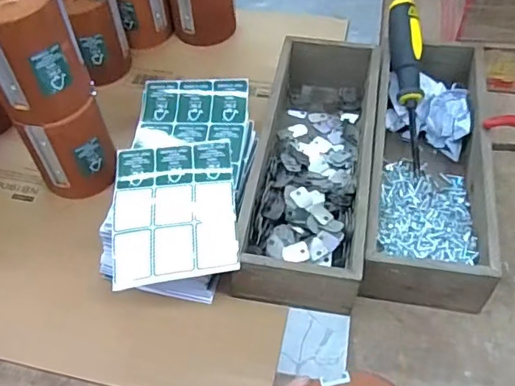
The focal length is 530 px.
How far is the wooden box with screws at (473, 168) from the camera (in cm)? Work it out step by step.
Edge pixels: (453, 44), (427, 307)
Physical span: about 24.9 cm
Apparent span = sqrt((453 - 427)^2 + (307 - 44)^2) = 264 px
Depth = focal length * physical span / apparent span = 530 * 24.9 / 264 = 50.0 cm
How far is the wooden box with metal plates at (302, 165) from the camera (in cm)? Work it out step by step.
Edge pixels: (331, 41), (288, 306)
Physical span: about 25.6 cm
Apparent span = sqrt((331 - 288)^2 + (306 - 41)^2) = 268 px
Depth = focal length * physical span / apparent span = 530 * 25.6 / 268 = 50.6 cm
